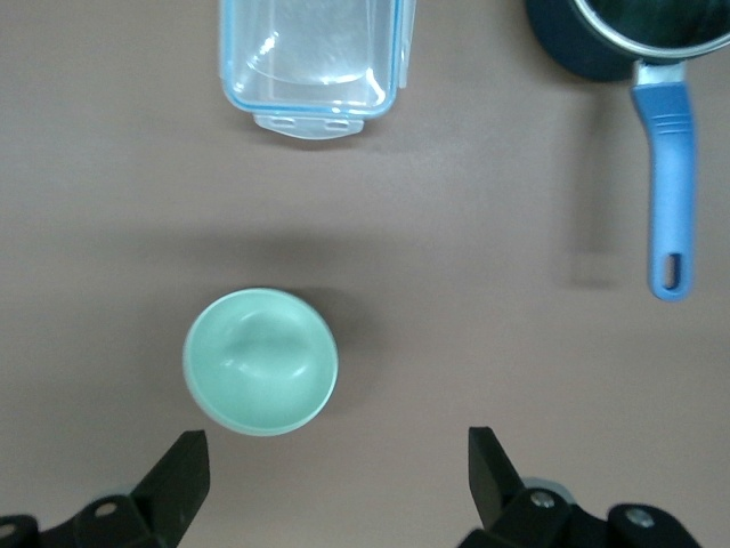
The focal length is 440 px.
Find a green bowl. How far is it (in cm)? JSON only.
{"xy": [259, 353], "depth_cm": 42.7}
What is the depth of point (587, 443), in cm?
44.7
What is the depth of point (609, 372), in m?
0.435
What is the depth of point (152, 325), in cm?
42.9
